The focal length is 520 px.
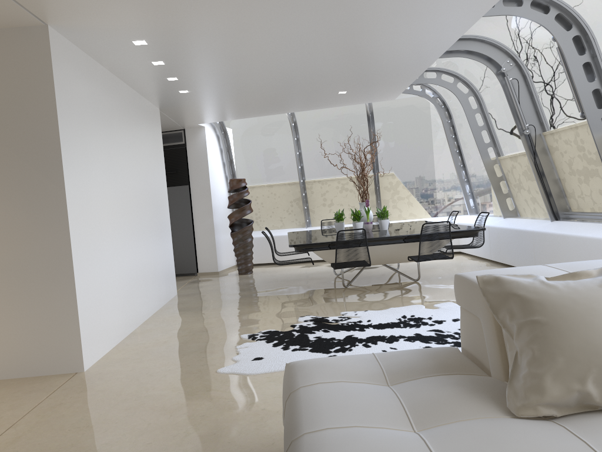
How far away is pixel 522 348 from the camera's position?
1.88 meters

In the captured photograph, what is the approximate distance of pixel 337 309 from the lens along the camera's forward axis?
19.8 feet

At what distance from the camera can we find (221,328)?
5.61m

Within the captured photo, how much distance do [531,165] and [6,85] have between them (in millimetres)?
6201

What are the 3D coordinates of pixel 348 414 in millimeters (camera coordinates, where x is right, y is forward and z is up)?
(175, 1904, -686)

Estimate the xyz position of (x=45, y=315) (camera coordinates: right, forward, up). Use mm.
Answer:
(-2148, 4385, -754)

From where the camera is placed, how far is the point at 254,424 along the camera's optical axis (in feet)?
10.0

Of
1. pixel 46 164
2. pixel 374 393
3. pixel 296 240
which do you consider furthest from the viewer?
pixel 296 240

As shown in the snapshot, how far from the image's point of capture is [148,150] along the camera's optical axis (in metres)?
7.20

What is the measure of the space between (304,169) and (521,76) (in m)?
5.02

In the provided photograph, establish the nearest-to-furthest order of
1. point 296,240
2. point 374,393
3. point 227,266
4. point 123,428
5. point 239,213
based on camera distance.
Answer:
point 374,393
point 123,428
point 296,240
point 239,213
point 227,266

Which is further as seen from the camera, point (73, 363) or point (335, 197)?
point (335, 197)

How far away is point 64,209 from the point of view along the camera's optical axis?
171 inches

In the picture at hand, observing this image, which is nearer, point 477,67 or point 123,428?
point 123,428

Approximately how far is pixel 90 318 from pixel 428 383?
346 cm

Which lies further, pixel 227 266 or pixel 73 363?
pixel 227 266

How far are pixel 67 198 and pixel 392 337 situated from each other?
304cm

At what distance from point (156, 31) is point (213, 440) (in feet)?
11.5

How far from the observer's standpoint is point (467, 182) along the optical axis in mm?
10389

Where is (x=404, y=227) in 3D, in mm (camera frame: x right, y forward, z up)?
(1576, 7963, -22)

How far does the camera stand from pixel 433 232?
6.14 m

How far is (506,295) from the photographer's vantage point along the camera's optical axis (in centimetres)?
199

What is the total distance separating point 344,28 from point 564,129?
10.5 feet
